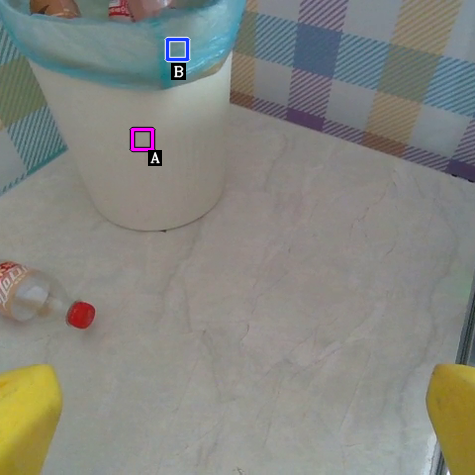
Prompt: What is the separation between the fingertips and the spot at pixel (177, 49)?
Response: Roughly 14.3 inches.

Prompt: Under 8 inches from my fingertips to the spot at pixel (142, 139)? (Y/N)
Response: N

